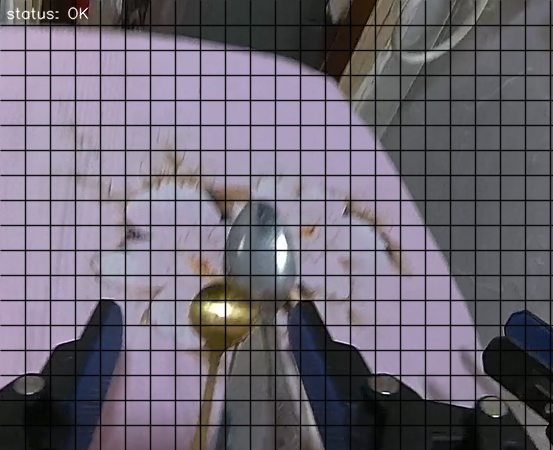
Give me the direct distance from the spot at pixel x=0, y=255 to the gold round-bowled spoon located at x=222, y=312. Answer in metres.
around 0.103 m
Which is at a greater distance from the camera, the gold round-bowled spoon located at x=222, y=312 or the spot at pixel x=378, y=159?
the spot at pixel x=378, y=159
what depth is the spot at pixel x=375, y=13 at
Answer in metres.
around 0.750 m
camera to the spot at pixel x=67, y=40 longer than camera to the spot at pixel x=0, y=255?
yes
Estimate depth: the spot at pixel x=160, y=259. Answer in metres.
around 0.181 m
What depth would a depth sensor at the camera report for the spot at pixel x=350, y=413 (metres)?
around 0.078 m
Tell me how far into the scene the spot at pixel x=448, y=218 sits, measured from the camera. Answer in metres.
around 0.763 m
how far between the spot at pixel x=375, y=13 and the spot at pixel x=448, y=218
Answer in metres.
around 0.459 m
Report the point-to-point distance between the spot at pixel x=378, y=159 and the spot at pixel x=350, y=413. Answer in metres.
around 0.272 m
